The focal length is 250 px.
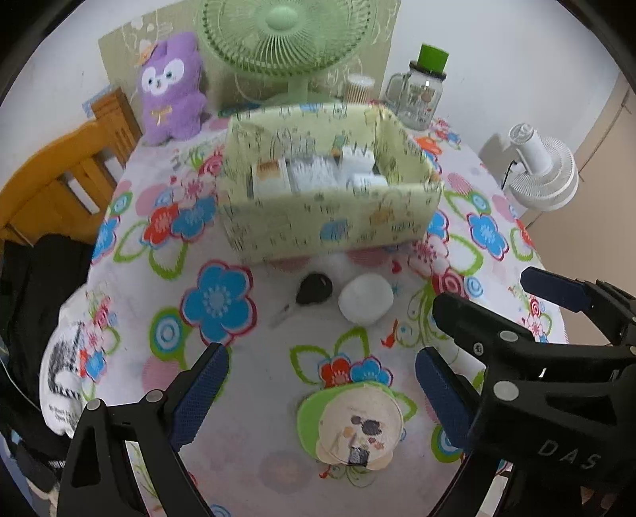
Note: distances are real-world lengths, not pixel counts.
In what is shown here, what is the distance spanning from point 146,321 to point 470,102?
0.854 m

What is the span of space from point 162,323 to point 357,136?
323 millimetres

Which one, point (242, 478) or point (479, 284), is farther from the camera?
point (479, 284)

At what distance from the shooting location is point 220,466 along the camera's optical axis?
0.164 meters

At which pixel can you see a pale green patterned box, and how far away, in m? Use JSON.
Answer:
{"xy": [330, 227], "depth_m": 0.210}

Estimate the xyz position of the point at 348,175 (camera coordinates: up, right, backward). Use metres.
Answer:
(0.124, 0.034, -0.278)

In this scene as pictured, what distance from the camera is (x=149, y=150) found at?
1.115ft

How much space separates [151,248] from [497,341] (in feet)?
1.098

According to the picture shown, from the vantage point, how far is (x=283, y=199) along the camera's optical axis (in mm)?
170

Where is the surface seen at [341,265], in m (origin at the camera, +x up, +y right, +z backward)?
(0.013, 0.022, -0.259)

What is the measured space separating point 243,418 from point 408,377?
160 mm

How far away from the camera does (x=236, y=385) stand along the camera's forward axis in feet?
0.657

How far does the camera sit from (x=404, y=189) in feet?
0.597

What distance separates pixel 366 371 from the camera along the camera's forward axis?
214 mm

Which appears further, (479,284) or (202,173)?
(202,173)

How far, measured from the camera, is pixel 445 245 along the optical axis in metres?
0.281

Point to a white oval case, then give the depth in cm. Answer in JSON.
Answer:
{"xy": [366, 298], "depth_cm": 22.5}

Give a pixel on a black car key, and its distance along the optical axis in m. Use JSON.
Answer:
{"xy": [312, 292], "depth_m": 0.238}

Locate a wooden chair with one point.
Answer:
(60, 175)

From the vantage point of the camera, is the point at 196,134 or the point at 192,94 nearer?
the point at 192,94

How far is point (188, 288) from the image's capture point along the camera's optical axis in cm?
23.5
